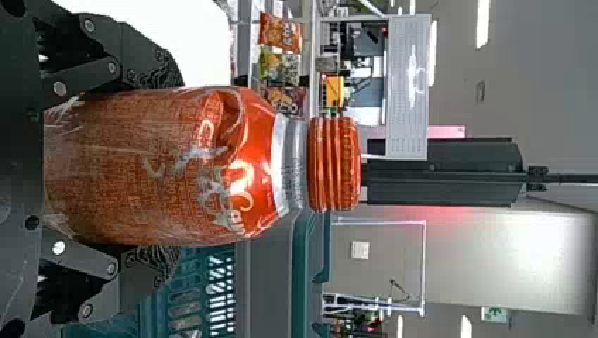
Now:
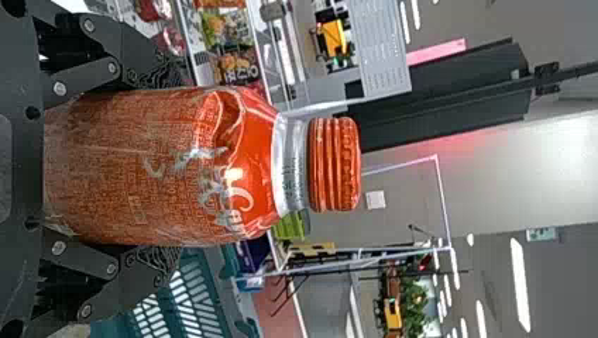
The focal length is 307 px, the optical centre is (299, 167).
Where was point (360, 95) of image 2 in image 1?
[381, 153]
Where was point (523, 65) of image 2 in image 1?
[519, 163]
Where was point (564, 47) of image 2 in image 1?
[537, 153]
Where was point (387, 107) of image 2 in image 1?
[403, 169]
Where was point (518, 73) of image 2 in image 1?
[513, 168]
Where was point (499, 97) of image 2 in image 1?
[497, 184]
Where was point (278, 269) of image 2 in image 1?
hidden
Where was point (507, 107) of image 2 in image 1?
[500, 193]
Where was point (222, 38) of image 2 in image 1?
[274, 74]
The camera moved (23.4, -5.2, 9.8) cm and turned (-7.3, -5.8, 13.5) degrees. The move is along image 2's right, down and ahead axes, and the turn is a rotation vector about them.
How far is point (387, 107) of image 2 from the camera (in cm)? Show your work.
In image 1: (403, 169)
Lens distortion: small
Without the rotation = (403, 169) rotated by (7.3, 5.8, -13.5) degrees = (433, 100)
Parallax in x = 433 - 387 = 46 px
Pixels from centre = 433 - 299 = 134 px
Depth = (focal length · move right - pixels from centre · move ahead) / parallax = (307 · 23.4 - 134 · 9.8) / 46 = (7183.8 - 1313.2) / 46 = 5870.6 / 46 = 127.6 cm
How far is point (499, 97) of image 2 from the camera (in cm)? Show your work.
In image 1: (497, 184)
Lens distortion: small
Without the rotation = (497, 184) rotated by (7.3, 5.8, -13.5) degrees = (540, 90)
Parallax in x = 540 - 499 = 41 px
Pixels from centre = 540 - 299 = 241 px
Depth = (focal length · move right - pixels from centre · move ahead) / parallax = (307 · 23.4 - 241 · 9.8) / 41 = (7183.8 - 2361.8) / 41 = 4822 / 41 = 117.6 cm
